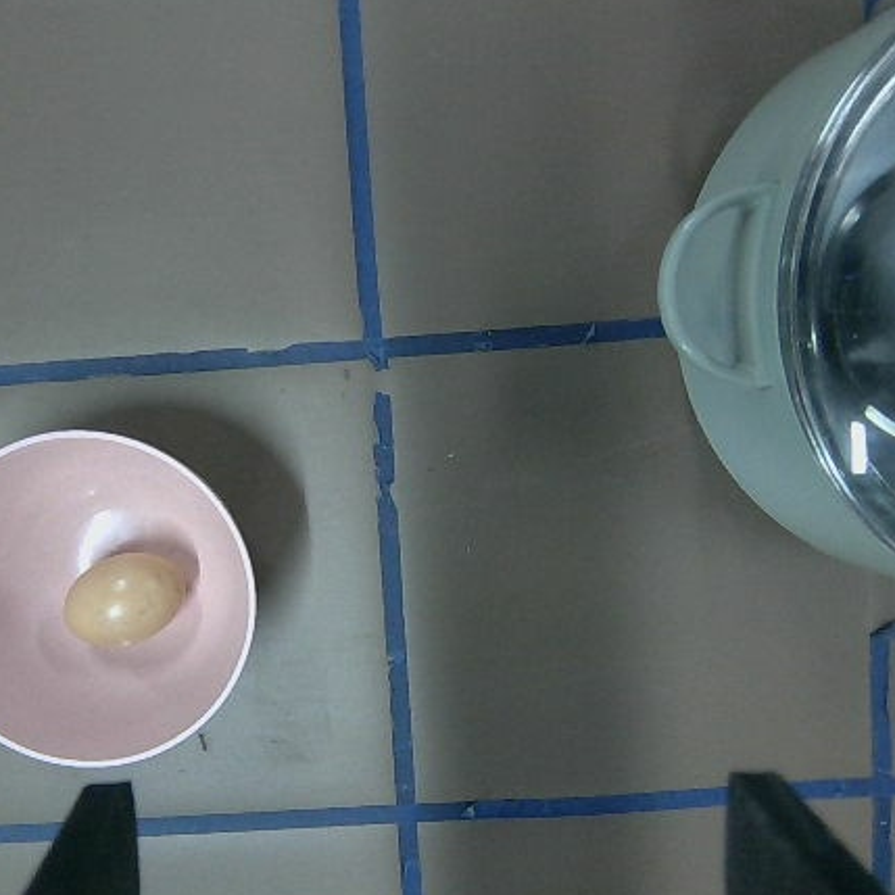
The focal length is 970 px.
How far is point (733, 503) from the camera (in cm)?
47.4
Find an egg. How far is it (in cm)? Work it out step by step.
Pixel: (128, 595)
Edges: (83, 640), (163, 560)
Apparent size = sqrt((163 - 83)^2 + (640 - 560)^2) = 113 px
Actual size ≈ 5.2 cm
Distance = focal length * actual size / apparent size = 970 * 5.2 / 113 = 44.6 cm
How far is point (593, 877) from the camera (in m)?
0.496
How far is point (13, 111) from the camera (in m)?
0.466
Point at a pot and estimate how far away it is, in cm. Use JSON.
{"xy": [871, 393], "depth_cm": 41.4}
